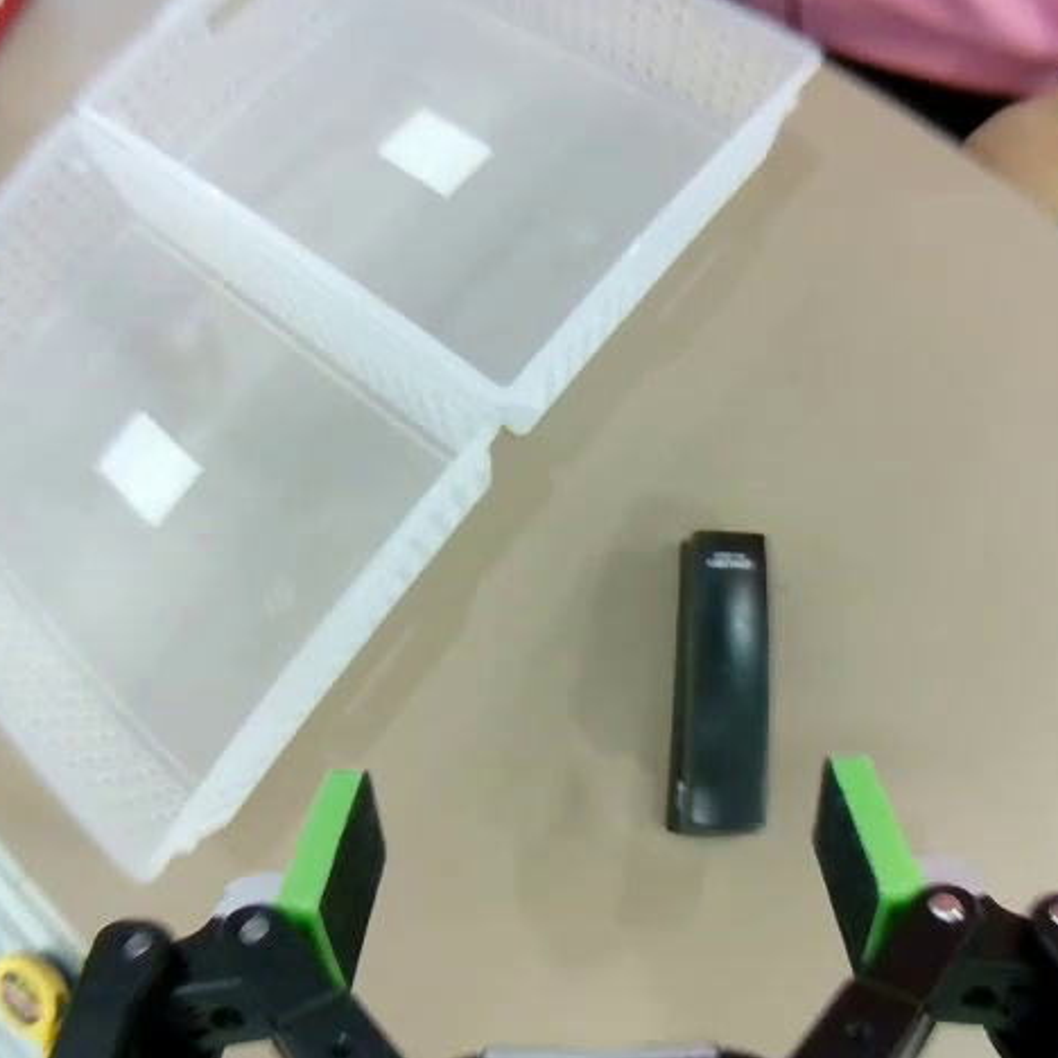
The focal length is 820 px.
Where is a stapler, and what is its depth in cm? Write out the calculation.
Location: (720, 710)
Edge pixels: (715, 836), (730, 531)
Apparent size = √((730 - 715)² + (836 - 531)²) = 305 px
True size ≈ 11.1 cm
Depth = focal length × true size / apparent size = 820 × 11.1 / 305 = 29.8 cm
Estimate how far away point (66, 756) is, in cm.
27.1
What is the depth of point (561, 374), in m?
0.320
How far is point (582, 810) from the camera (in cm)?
32.0
